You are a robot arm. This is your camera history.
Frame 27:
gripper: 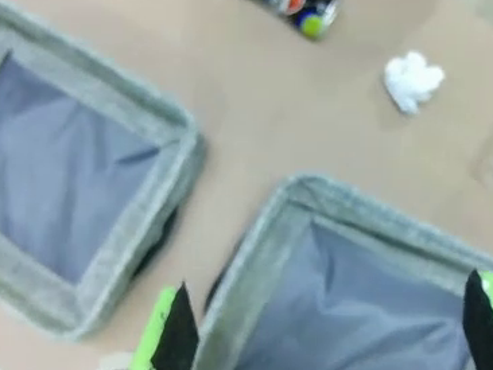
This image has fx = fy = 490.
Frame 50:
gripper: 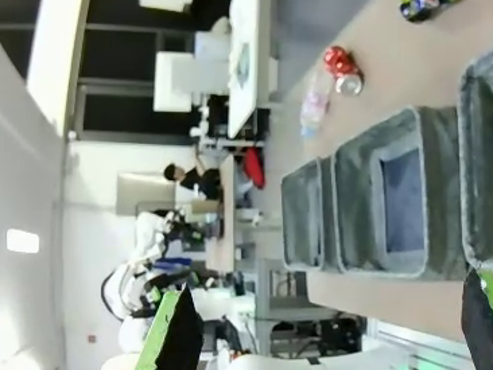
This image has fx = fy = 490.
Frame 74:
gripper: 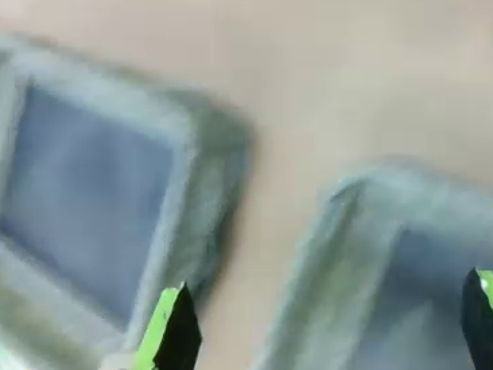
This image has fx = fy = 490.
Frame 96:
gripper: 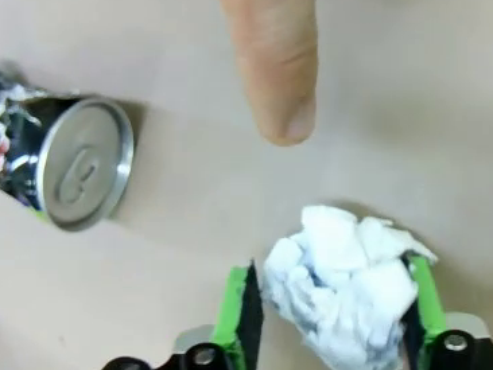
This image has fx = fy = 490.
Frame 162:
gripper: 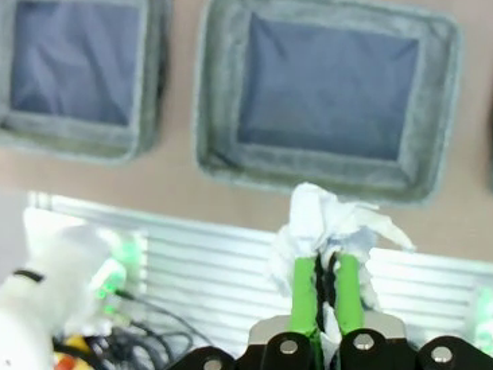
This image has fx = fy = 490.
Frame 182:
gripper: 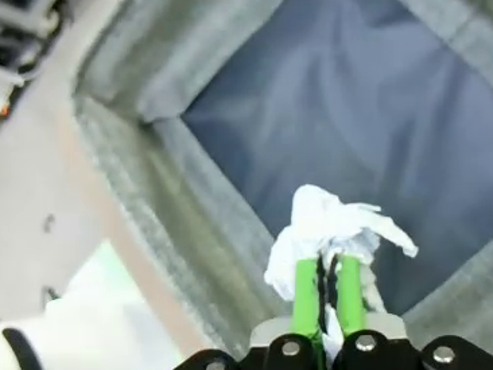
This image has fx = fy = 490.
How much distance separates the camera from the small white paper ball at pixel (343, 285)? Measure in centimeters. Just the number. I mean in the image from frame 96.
13.9

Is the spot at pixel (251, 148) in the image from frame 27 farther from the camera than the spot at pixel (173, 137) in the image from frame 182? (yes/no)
yes

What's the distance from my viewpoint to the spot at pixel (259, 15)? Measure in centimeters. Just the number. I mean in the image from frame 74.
33.7

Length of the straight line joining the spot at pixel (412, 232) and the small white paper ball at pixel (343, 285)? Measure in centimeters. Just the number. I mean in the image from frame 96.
3.8

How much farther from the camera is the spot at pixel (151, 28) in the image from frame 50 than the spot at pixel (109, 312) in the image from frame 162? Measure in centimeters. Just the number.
499.8

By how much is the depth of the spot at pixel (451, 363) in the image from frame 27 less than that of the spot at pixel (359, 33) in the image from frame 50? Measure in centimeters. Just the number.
51.4

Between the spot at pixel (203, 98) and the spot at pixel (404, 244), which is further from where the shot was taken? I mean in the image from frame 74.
spot at pixel (203, 98)

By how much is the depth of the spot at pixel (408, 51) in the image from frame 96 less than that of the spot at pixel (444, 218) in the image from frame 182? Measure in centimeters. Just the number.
9.7

